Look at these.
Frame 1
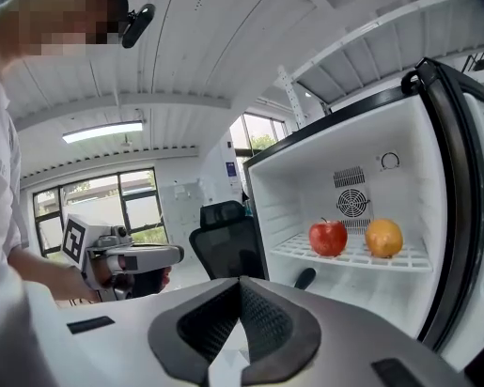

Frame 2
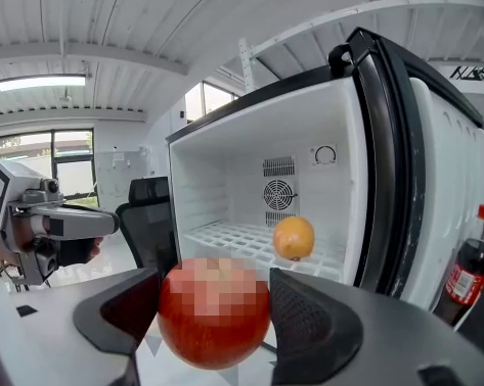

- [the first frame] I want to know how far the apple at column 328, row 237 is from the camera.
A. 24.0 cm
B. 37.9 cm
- A
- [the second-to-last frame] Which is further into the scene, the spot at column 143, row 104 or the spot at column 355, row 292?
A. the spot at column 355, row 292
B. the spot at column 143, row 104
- B
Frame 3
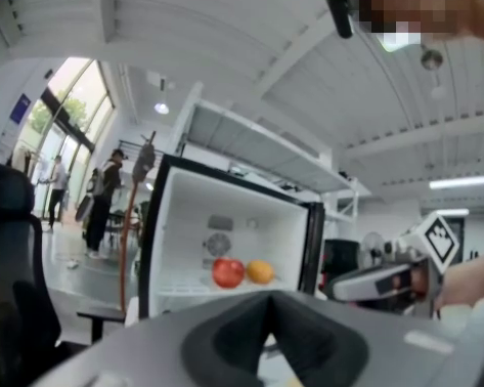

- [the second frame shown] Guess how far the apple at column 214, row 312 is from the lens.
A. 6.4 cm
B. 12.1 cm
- A
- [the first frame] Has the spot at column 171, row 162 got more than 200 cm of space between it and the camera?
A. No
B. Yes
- B
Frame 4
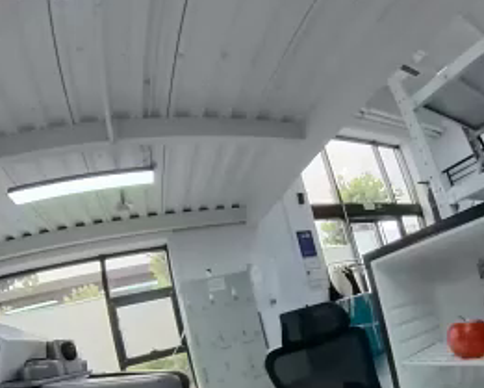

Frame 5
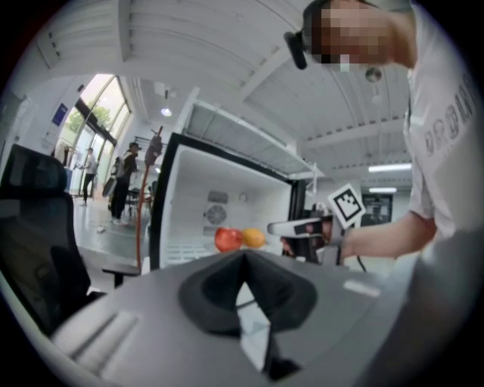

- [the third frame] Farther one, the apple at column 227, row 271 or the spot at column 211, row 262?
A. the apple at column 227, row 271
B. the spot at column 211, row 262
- B
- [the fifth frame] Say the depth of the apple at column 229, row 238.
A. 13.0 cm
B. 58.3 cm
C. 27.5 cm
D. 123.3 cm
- C
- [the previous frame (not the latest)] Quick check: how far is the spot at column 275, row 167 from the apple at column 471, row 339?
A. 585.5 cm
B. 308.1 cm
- B
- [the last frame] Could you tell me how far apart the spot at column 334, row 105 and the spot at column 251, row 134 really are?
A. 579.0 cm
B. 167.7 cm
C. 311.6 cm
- B
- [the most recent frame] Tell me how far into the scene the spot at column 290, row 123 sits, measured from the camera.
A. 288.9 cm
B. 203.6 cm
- B
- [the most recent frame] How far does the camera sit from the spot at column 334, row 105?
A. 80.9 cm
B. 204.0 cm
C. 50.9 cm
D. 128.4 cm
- D
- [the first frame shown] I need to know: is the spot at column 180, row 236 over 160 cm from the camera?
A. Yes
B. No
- A
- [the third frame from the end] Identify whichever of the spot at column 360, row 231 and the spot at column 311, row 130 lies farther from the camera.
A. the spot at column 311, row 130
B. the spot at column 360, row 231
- B
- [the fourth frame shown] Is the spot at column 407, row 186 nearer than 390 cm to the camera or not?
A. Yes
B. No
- B
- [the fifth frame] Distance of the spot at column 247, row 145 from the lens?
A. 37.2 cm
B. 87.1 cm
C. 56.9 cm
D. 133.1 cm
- D
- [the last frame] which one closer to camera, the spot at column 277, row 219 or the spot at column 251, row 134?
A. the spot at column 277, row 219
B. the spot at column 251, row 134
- A
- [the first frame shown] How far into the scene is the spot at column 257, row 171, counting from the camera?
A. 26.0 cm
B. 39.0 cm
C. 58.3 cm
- B
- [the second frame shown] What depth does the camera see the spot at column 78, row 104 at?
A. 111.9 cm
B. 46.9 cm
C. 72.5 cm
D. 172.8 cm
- D
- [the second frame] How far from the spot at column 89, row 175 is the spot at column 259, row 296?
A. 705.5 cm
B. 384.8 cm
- B
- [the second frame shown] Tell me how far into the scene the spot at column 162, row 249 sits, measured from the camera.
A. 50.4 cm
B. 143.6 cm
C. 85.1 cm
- C
